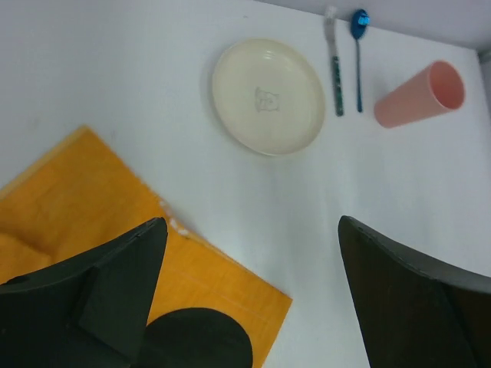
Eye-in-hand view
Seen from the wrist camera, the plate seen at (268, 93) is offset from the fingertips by 3 cm to the right.
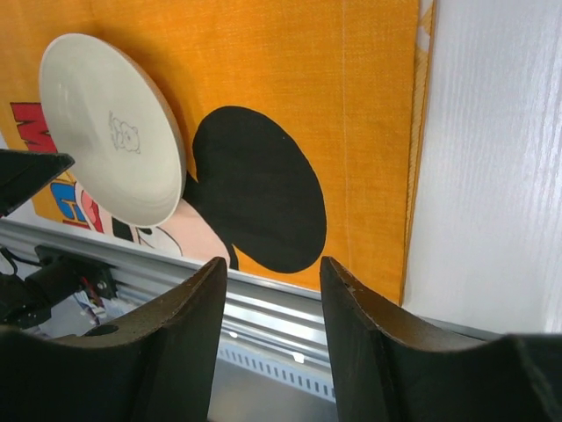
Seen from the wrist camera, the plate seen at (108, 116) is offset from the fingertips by 18 cm to the left.
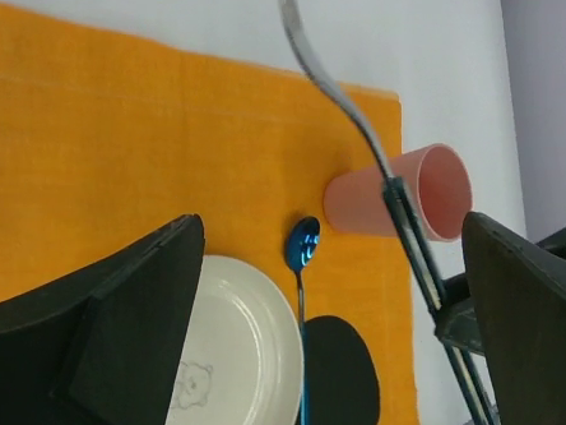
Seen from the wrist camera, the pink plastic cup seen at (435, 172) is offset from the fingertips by 10 cm to the right.
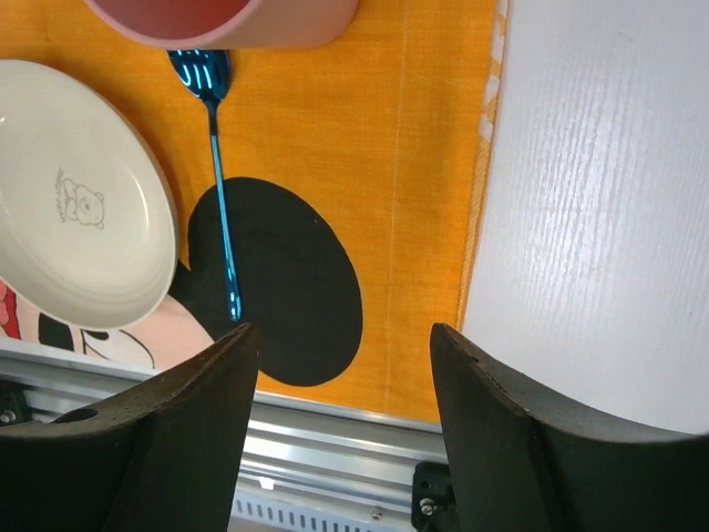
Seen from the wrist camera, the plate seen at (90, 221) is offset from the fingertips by 20 cm to the left.
